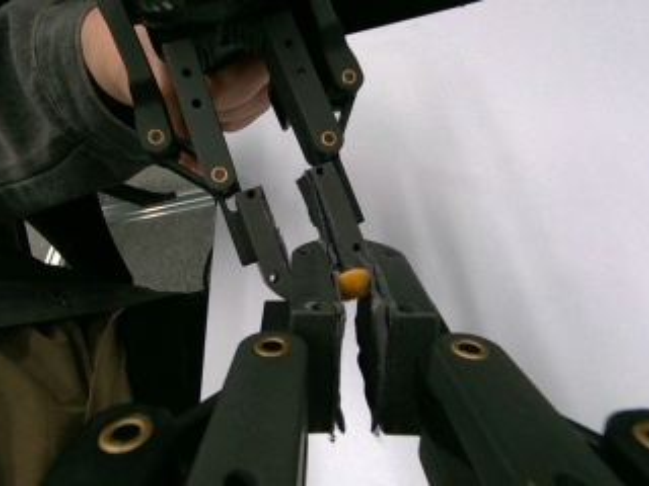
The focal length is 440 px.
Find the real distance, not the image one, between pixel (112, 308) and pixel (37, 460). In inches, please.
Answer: about 6 in
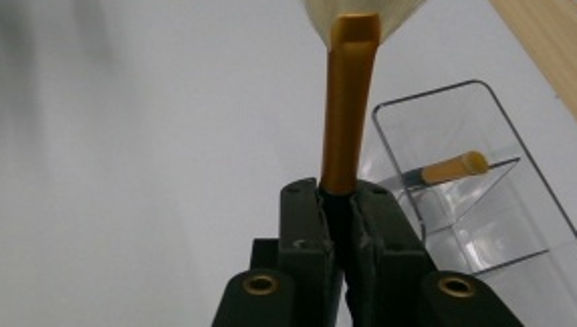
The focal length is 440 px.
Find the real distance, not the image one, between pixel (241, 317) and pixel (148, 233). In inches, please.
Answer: about 9 in
